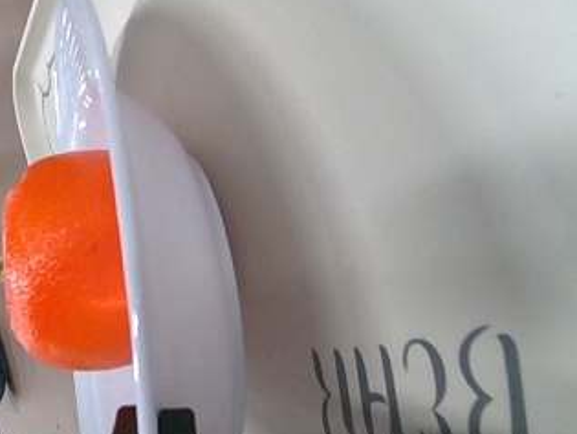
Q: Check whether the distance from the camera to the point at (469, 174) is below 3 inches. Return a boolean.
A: False
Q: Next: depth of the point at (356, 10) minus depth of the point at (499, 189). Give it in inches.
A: The point at (356, 10) is farther by 0.8 inches.
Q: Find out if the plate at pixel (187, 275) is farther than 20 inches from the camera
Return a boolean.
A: False
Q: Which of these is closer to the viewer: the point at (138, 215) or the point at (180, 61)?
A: The nearer one is the point at (138, 215).
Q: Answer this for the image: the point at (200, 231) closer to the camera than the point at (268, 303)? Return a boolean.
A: True
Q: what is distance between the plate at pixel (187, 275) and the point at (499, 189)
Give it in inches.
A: They're about 2.8 inches apart.
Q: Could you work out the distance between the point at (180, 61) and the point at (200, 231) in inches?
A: approx 3.3 inches
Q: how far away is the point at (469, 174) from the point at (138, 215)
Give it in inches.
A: 2.6 inches or so.
